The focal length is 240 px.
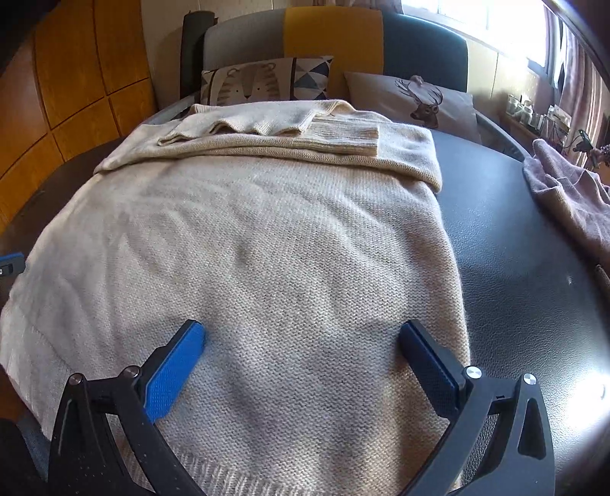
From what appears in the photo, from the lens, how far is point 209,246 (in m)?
0.140

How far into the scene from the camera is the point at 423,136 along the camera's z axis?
253mm

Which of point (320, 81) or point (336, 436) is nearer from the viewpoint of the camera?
point (336, 436)

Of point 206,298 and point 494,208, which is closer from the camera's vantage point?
point 206,298

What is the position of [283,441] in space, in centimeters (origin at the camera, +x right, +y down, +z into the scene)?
(-0.7, 7.4, 7.1)

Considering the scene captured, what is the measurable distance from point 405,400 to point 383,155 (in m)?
0.208

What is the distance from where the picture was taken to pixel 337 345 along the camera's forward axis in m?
0.100

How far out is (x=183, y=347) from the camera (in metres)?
0.083

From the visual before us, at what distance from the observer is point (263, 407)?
0.265ft

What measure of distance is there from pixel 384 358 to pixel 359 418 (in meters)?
0.030

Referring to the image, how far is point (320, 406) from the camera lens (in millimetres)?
81

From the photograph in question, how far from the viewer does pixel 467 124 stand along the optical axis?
1.852 ft

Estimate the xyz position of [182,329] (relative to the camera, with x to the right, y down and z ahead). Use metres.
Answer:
(-0.053, 0.033, 0.092)

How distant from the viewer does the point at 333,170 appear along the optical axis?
0.205 meters

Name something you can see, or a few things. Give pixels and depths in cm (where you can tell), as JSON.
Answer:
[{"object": "sweater", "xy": [266, 248], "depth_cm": 13.8}, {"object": "mauve garment", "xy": [564, 190]}]

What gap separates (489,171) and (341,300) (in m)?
0.329

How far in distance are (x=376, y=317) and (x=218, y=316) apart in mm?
78

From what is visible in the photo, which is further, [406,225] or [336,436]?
[406,225]
